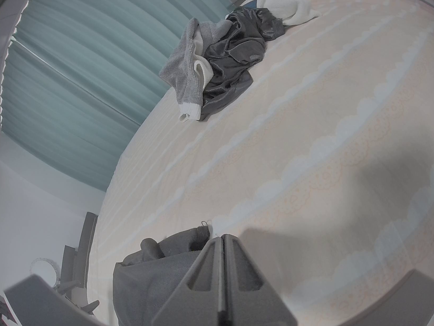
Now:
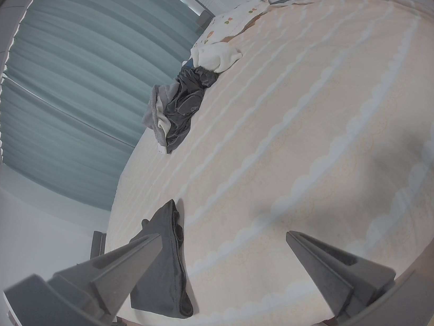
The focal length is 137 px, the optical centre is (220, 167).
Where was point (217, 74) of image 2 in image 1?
[286, 27]
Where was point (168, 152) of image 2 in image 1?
[202, 118]
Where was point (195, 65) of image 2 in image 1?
[259, 6]
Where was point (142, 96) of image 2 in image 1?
[156, 68]
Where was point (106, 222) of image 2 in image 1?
[99, 205]
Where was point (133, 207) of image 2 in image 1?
[129, 199]
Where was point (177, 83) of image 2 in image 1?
[229, 22]
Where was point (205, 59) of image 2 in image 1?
[275, 1]
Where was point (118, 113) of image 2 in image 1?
[127, 85]
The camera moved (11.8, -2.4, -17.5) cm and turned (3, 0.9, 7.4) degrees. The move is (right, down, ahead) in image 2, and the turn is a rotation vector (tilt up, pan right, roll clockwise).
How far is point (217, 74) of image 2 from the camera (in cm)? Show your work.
Same point in image 1: (286, 27)
Lens distortion: too large to triangulate
Depth by eye ≈ 41.3 cm
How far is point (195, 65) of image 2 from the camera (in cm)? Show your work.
Same point in image 1: (259, 6)
Lens distortion: too large to triangulate
Depth by eye ≈ 37.5 cm
